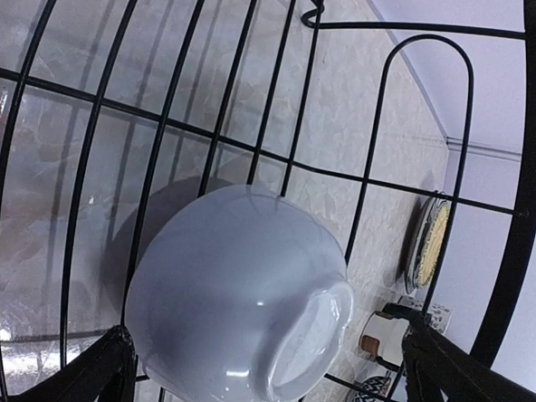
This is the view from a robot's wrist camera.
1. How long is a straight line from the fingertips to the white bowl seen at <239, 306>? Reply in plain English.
Straight-line range from the fingertips to the white bowl seen at <239, 306>: 0.6 in.
